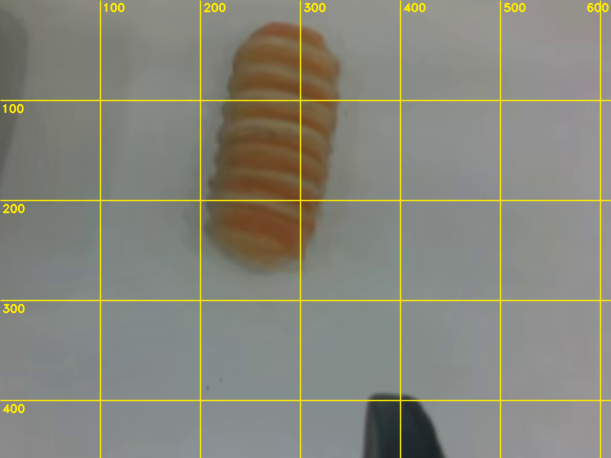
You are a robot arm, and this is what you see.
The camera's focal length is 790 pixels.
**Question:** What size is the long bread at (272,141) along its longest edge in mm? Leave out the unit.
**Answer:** 143

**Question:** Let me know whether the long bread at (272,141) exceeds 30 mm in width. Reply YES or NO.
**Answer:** YES

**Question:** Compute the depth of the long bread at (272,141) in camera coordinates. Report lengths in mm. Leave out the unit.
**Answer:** 422

